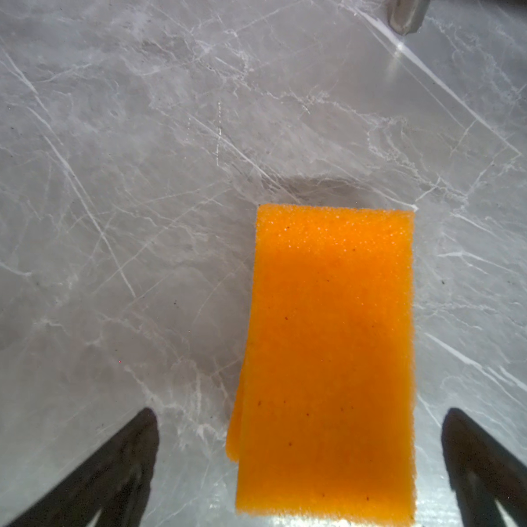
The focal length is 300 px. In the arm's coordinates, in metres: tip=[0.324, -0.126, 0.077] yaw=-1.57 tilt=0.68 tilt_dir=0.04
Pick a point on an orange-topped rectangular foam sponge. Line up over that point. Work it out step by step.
Orange-topped rectangular foam sponge: at (324, 449)
Spot straight below the gripper: (300, 408)
Offset right in the image ≈ 0.010 m
Offset up in the image ≈ -0.014 m
Image right, in the arm's axes = (cos(yaw), sin(yaw)) = (cos(-1.57), sin(-1.57)) = (0.001, -1.000)
Image up, in the arm's axes = (-sin(yaw), cos(yaw)) = (1.000, 0.001)
Move = offset right × image right + offset up × image up = 0.010 × (0.001, -1.000) + (-0.014) × (1.000, 0.001) = (-0.014, -0.010) m
Target = tip + move = (0.324, -0.126) + (-0.014, -0.010) = (0.310, -0.136) m
Length of the move = √((-0.014)² + (-0.010)²) = 0.017 m
Lined up to begin with (within 0.02 m)? 0.017 < 0.02, so yes
